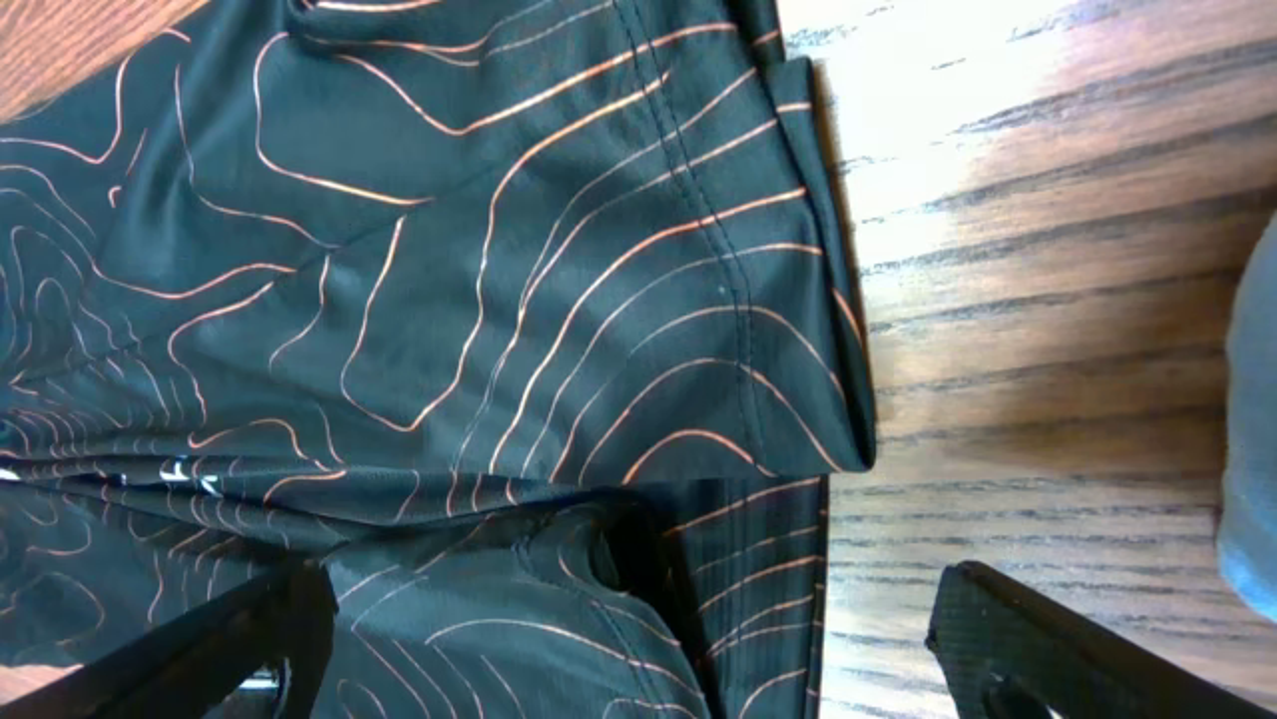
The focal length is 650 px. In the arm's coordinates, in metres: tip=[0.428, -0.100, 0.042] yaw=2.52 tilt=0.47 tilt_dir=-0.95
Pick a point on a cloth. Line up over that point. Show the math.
Cloth: at (1248, 528)
Going straight down, the gripper lands at: (718, 485)
Error right in the image ≈ 0.077 m
Error up in the image ≈ 0.015 m (as if seen from straight overhead; perspective puts the point's pixel below the landing spot)
Image right, in the arm's axes = (cos(yaw), sin(yaw)) = (cos(2.52), sin(2.52)) = (-0.813, 0.582)
Image up, in the arm's axes = (-sin(yaw), cos(yaw)) = (-0.582, -0.813)
Move = error right × image right + error up × image up = 0.077 × (-0.813, 0.582) + 0.015 × (-0.582, -0.813) = (-0.071, 0.033) m
New position = tip + move = (0.428, -0.100) + (-0.071, 0.033) = (0.357, -0.067) m
Distance to move = √((-0.071)² + 0.033²) = 0.078 m
Lined up before moving (within 0.02 m)? 0.078 ≥ 0.02, so no
